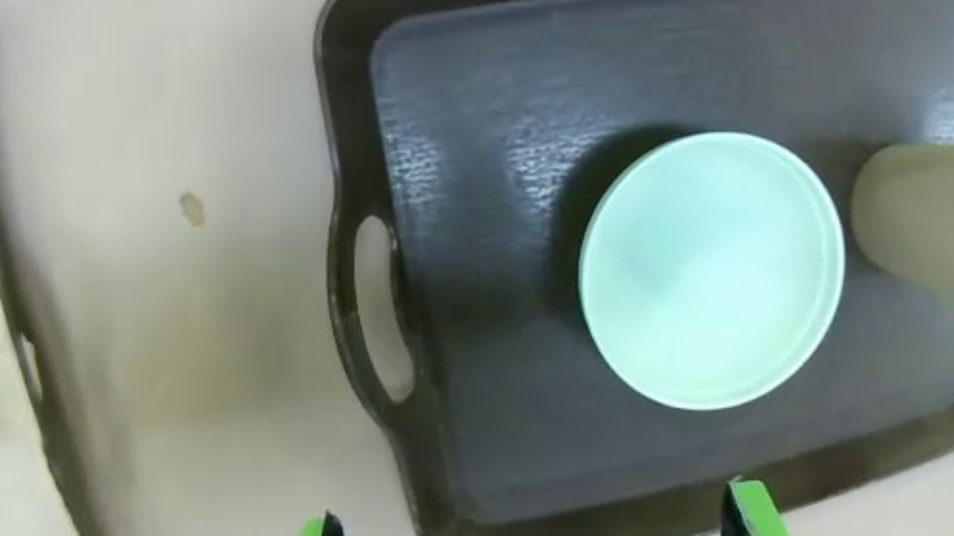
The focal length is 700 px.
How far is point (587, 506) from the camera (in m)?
0.350
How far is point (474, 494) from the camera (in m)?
0.337
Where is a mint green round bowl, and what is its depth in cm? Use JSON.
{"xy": [715, 245], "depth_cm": 30.7}
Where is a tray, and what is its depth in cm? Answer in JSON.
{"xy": [493, 83], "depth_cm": 29.5}
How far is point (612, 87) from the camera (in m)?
0.305
